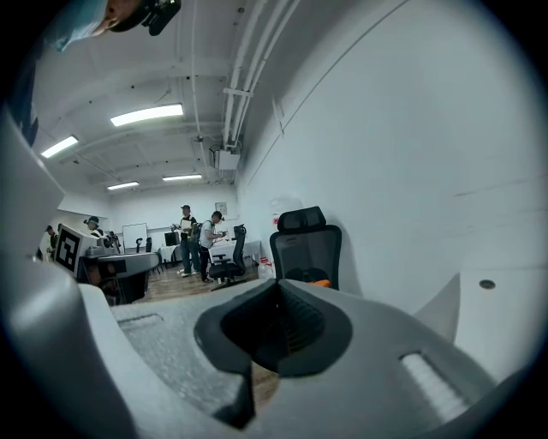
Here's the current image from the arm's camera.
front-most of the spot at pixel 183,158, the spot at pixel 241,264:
the spot at pixel 241,264
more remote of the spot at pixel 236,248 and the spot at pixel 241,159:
the spot at pixel 241,159
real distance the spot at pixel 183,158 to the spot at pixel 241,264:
12.5 feet
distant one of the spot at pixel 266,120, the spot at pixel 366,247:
the spot at pixel 266,120
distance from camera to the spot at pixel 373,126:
1.7 feet
